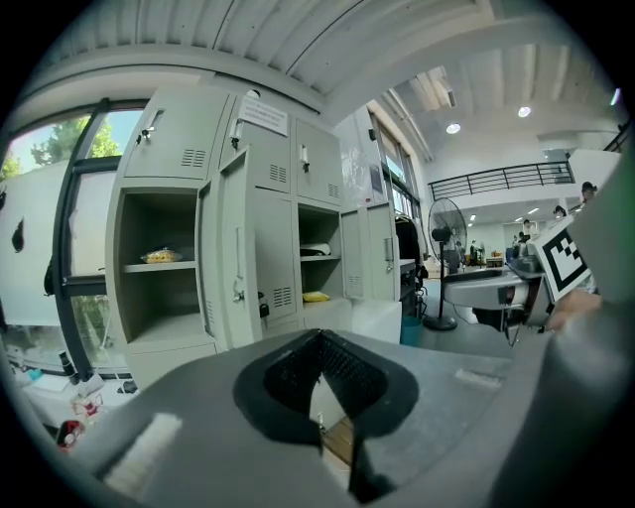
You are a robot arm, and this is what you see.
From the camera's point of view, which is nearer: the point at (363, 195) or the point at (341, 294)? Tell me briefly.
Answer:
It's the point at (341, 294).
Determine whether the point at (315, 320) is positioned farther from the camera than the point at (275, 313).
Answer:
Yes.
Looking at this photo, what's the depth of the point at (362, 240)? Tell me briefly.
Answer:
Roughly 64.1 centimetres.
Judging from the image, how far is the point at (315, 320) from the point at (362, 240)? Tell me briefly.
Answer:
~39.6 centimetres
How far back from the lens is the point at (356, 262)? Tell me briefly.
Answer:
67.0 centimetres or so.
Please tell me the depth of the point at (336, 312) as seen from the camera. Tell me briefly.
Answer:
Around 66.2 centimetres.
